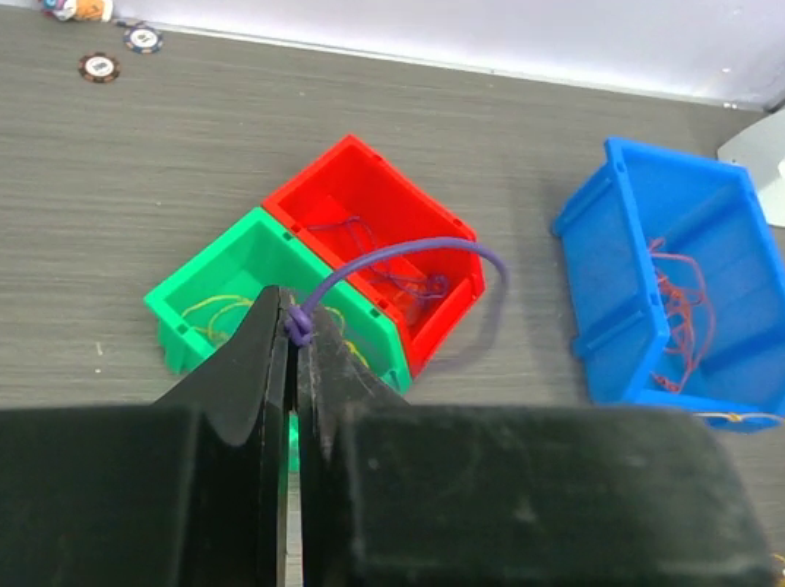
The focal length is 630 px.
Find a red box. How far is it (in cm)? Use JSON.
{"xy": [351, 208], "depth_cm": 60.1}
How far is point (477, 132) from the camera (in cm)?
71.3
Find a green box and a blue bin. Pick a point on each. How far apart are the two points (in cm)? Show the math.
Green box: pixel (258, 257), depth ≈ 52.0 cm
Blue bin: pixel (670, 196), depth ≈ 62.6 cm
Difference in the image plane ≈ 40.6 cm
Depth difference = 62.6 − 52.0 = 10.6 cm
Straight-line distance = √(difference in the image plane² + depth difference²) = √(40.6² + 10.6²) = 42.0 cm
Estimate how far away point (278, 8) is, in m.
0.695
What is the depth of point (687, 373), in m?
0.583
